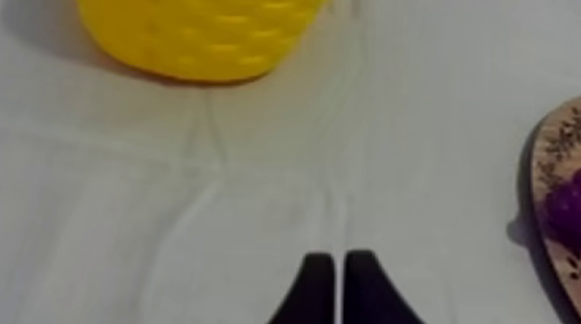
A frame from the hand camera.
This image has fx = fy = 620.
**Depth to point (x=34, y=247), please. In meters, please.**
0.307 meters

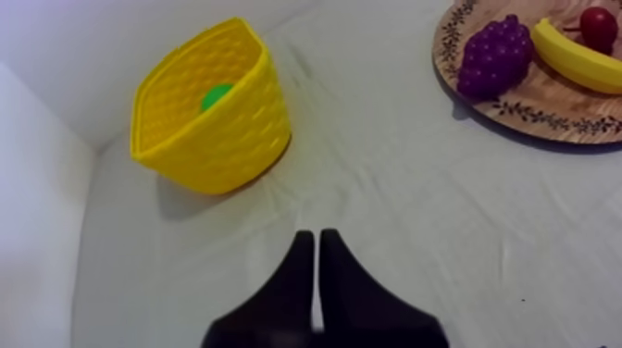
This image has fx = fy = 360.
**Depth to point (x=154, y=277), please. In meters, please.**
0.408 meters

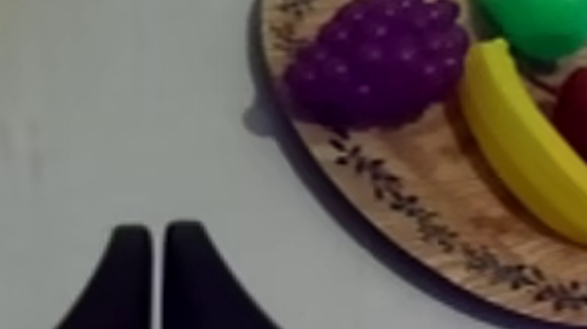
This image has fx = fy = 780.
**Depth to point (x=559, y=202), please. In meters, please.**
0.407 meters

